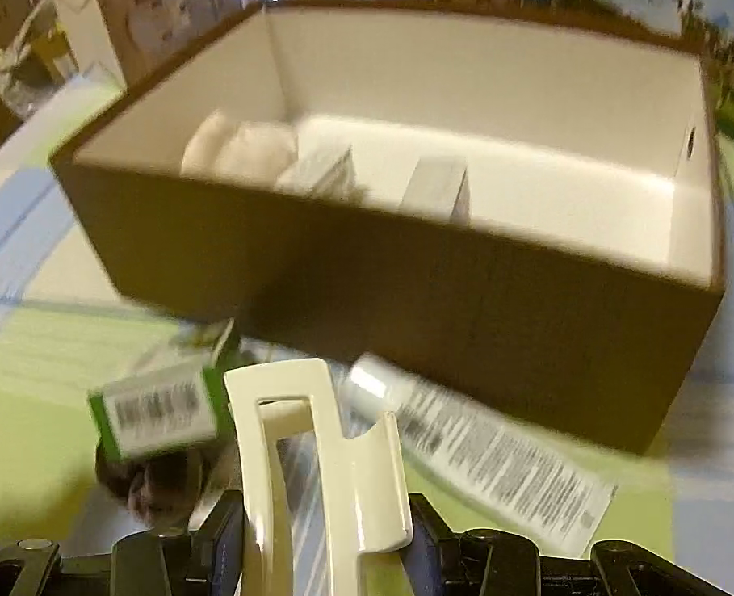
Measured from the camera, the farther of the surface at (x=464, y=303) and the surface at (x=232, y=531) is the surface at (x=464, y=303).
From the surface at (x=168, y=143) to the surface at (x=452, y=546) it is 36.6 cm.
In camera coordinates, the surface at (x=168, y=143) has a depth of 39.6 cm.
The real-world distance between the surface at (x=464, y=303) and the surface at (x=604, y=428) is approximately 9.5 cm.
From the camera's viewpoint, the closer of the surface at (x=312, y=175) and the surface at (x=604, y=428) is the surface at (x=604, y=428).
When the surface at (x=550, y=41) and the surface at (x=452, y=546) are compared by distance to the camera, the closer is the surface at (x=452, y=546).
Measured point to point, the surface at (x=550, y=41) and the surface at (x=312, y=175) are 19.3 cm apart.
